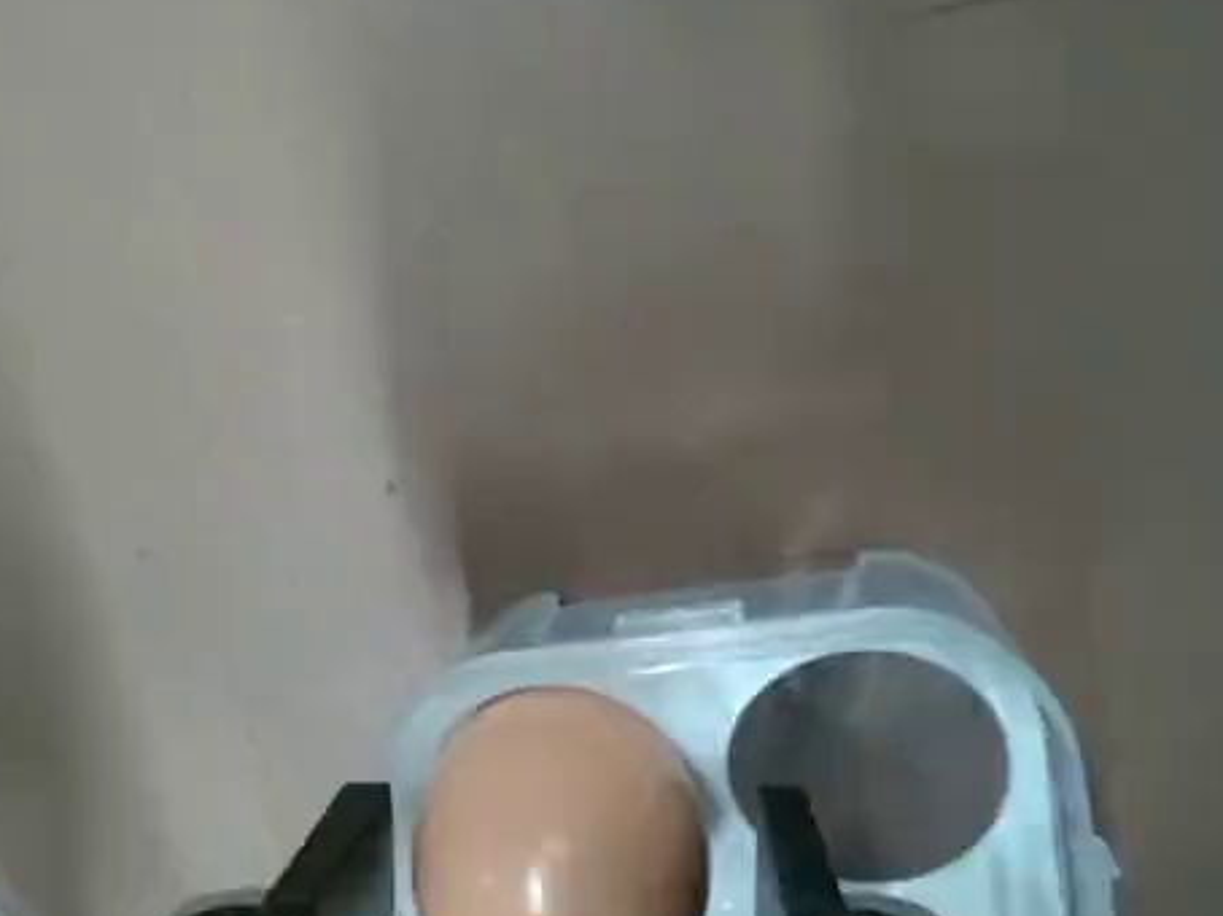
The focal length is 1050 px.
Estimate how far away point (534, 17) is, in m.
0.161
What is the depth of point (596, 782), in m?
0.138
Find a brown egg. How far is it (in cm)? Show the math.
Position in the image: (558, 849)
Opposite edges: (416, 864), (704, 864)
Size in pixels = 704 - 416 = 288 px
Physical size: about 3.9 cm
Distance from the camera = focal length * physical size / size in pixels = 1050 * 3.9 / 288 = 14.2 cm
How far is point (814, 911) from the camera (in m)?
0.113
